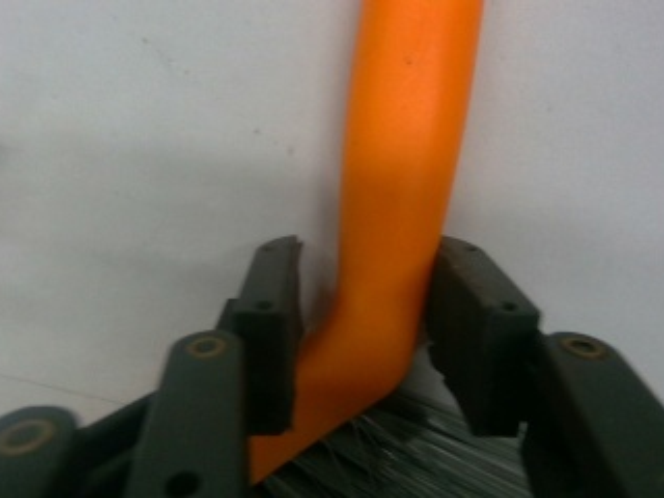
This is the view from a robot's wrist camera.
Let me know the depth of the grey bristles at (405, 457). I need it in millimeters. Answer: 104
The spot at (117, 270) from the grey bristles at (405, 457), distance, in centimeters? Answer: 8.0
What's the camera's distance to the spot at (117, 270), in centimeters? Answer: 10.5
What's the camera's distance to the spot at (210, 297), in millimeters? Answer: 107
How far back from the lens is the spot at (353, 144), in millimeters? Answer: 86
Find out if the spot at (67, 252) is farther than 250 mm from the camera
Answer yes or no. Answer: no
